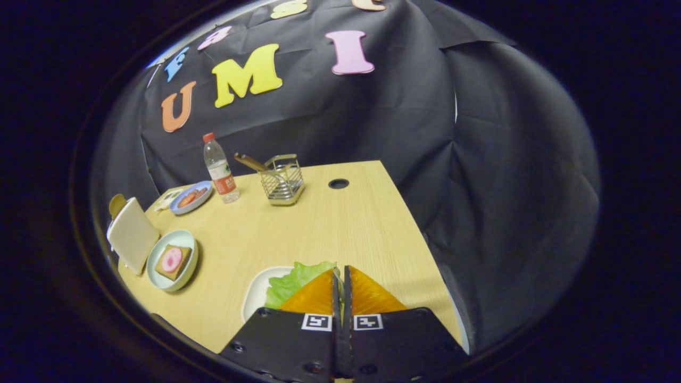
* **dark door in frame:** no
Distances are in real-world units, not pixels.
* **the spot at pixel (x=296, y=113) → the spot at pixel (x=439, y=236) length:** 39.1 inches
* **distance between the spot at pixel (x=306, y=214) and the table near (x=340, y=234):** 4.1 inches
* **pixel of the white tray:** (x=255, y=298)
